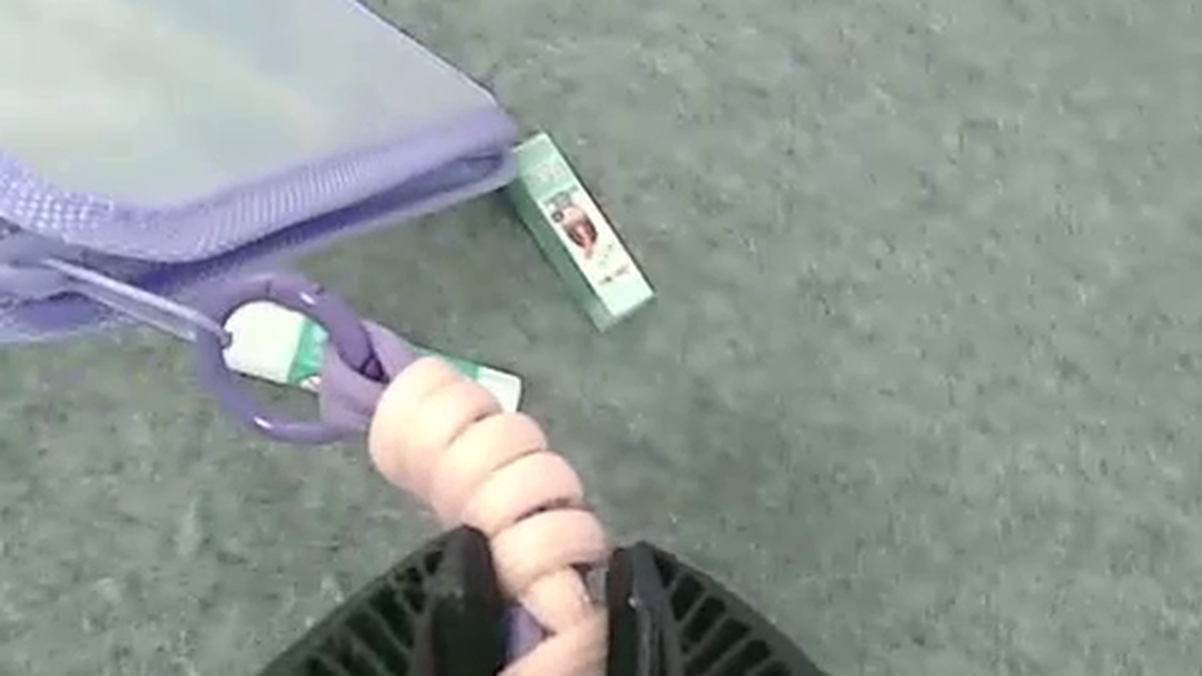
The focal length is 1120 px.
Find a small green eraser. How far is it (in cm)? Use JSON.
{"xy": [552, 203], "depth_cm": 32.8}
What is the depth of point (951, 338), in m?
0.381
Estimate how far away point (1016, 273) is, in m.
0.398
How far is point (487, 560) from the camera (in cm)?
12.5
